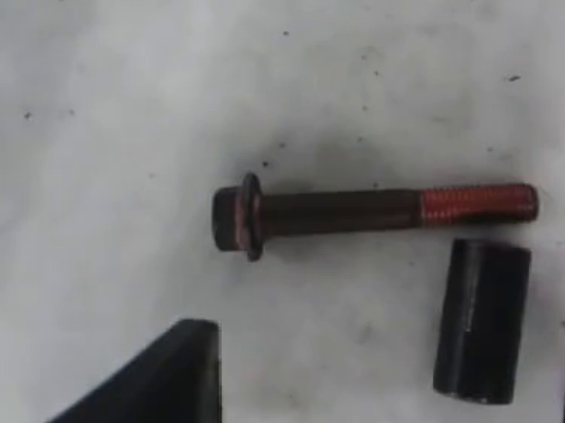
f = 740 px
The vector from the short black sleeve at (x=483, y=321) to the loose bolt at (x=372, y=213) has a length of 3.5 cm.
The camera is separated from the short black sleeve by 16.4 cm.
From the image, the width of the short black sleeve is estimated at 1.8 cm.
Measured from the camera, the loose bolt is 17.0 cm away.
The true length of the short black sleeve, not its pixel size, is 3.5 cm.
